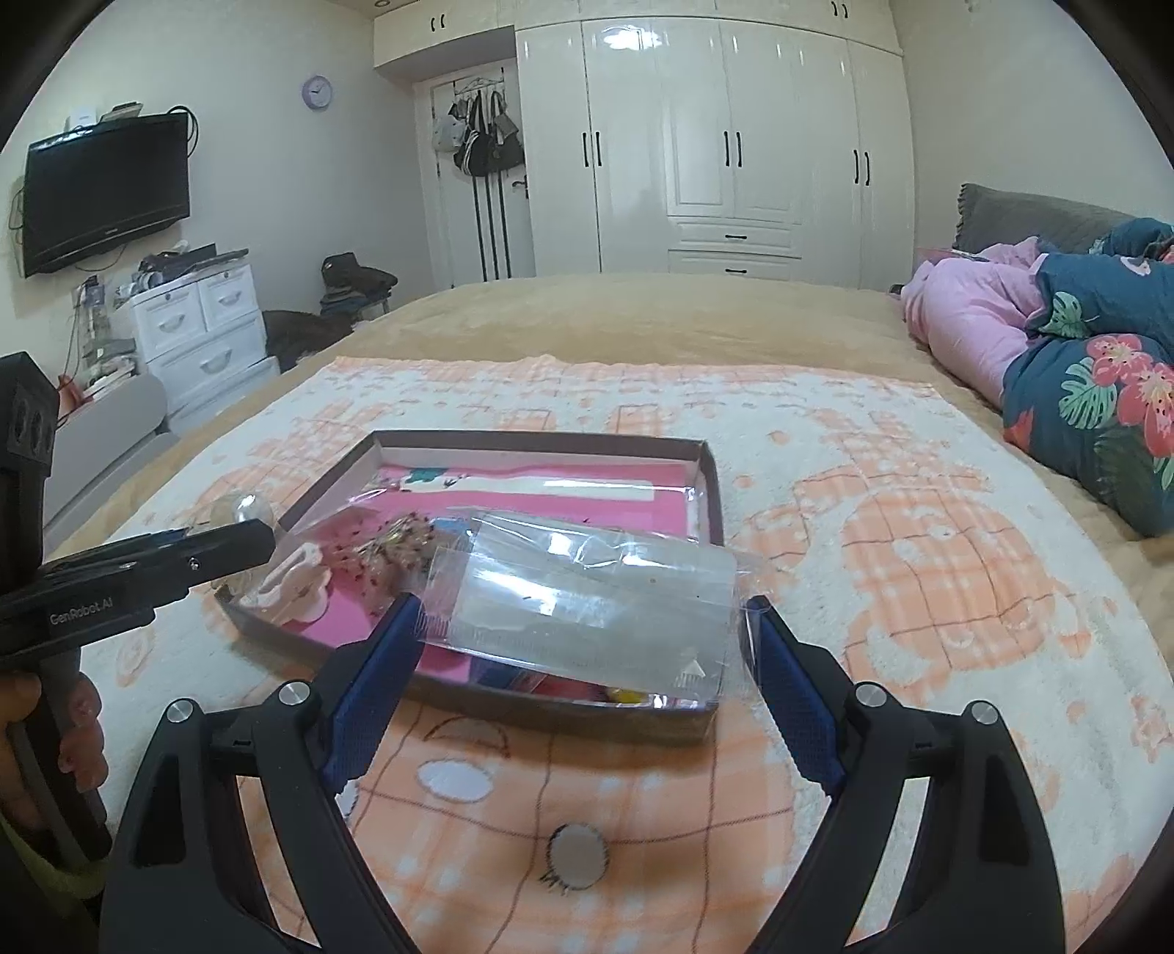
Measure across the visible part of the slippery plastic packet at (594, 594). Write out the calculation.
Real span ≈ 3.9 cm
Endpoints: (581, 680), (605, 529)
Span in the image = √((605 − 581)² + (680 − 529)²) = 153 px
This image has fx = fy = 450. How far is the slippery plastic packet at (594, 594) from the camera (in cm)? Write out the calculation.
Depth = focal length × real span / span in the image = 450 × 3.9 / 153 = 11.5 cm
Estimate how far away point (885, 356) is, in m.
0.672
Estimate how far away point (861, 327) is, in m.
0.860
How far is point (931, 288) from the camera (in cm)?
60.8
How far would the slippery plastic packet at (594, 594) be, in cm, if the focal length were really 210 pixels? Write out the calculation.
Depth = focal length × real span / span in the image = 210 × 3.9 / 153 = 5.4 cm
